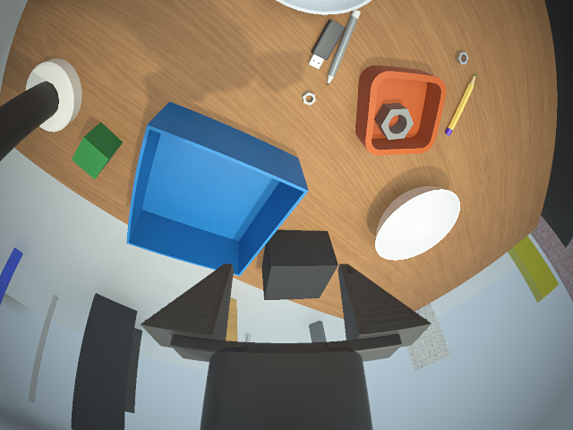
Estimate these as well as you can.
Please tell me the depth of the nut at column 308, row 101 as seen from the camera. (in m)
0.237 metres

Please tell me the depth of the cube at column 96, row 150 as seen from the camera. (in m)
0.196 metres

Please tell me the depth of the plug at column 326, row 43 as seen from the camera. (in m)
0.188 metres

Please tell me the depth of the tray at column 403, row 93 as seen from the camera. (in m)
0.235 metres

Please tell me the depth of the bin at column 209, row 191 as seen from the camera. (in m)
0.303 metres

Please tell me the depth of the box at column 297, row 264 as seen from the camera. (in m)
0.329 metres

